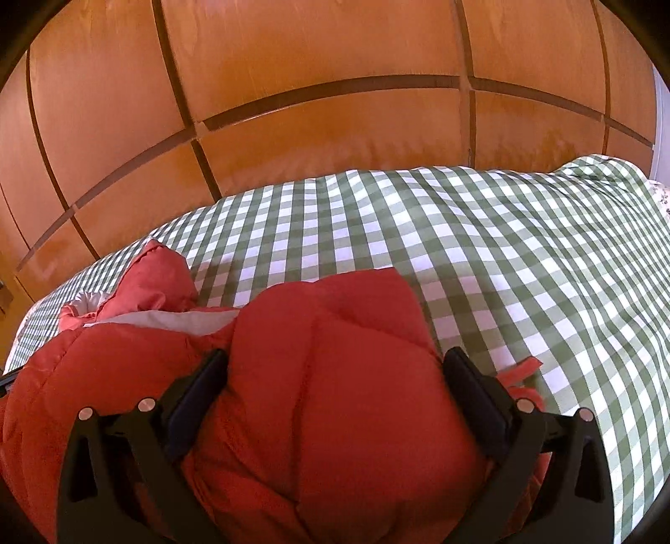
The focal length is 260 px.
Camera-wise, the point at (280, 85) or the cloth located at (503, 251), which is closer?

The cloth located at (503, 251)

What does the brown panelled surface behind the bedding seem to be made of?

Wood, by the look of it.

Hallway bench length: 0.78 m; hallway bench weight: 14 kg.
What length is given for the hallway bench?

The hallway bench's length is given as 0.78 m.

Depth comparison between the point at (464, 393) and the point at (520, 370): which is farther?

The point at (520, 370)

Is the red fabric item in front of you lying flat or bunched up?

The red fabric item is bunched up.

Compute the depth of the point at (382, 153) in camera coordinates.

About 0.330 meters

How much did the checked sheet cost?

Can't tell from the photo.

